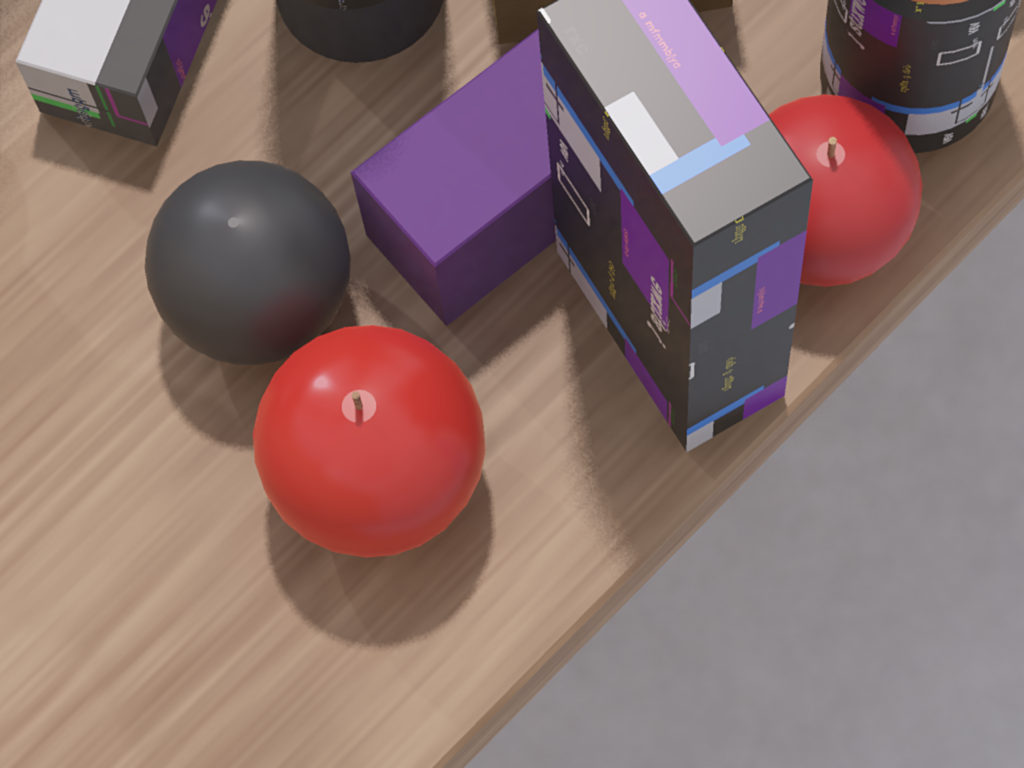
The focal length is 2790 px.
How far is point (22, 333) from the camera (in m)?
0.939
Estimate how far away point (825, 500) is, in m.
1.844
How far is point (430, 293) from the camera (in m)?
0.917
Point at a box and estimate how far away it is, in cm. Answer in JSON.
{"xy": [674, 205], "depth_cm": 75.1}
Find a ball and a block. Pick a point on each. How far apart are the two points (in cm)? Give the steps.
Ball: pixel (247, 262), depth ~ 87.4 cm
Block: pixel (465, 187), depth ~ 89.0 cm
Difference across the image ~ 7.2 cm
Depth difference = 89.0 - 87.4 = 1.6 cm
Total distance = sqrt(difference across the image**2 + depth difference**2) = sqrt(7.2**2 + 1.6**2) = 7.4 cm
